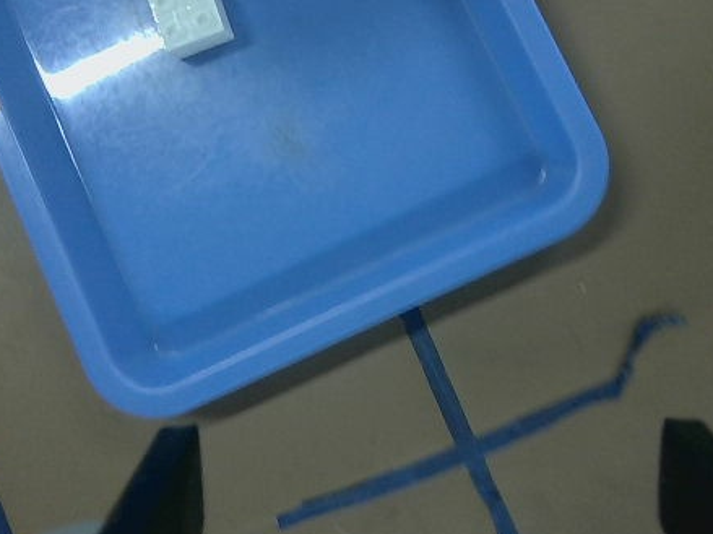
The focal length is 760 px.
Query: I'm aiming for the shallow blue plastic tray located at (246, 202): left or right from here?
[A] right
[B] left
Result: B
Query: Is the gripper going to be short of the shallow blue plastic tray located at (246, 202) even after moving 12 centimeters in the direction it points?
[A] Yes
[B] No
Result: A
